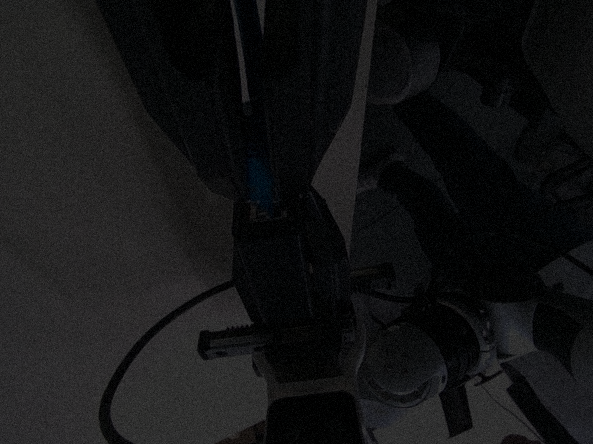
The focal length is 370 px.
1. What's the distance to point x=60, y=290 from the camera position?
Approximately 241 millimetres.
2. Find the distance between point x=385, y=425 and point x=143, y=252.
My estimate is 201 millimetres.
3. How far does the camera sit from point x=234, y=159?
Point x=234, y=159 sits about 75 millimetres away.
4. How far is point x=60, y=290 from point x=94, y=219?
66 millimetres
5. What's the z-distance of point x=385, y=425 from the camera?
Maybe 246 millimetres.
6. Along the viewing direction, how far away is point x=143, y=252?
About 248 millimetres from the camera.
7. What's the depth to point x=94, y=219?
It's 216 millimetres away.
